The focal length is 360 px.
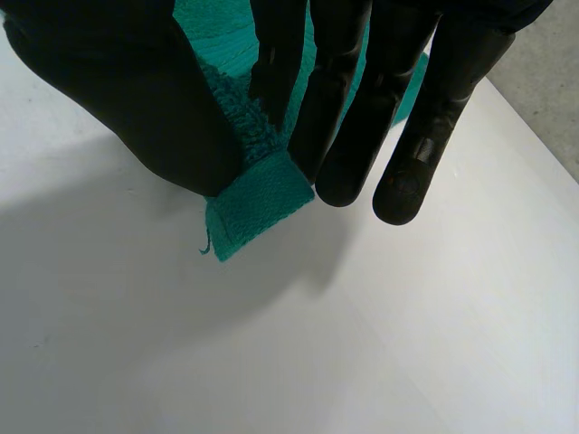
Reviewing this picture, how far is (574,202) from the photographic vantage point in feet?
1.57

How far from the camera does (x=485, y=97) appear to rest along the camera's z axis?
498 millimetres

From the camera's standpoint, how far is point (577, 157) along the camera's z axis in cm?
52.3

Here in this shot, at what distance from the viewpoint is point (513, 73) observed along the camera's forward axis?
53.2 cm

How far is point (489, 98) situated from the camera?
0.51 m

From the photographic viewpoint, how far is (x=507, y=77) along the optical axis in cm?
53.8

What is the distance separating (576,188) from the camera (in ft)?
1.68
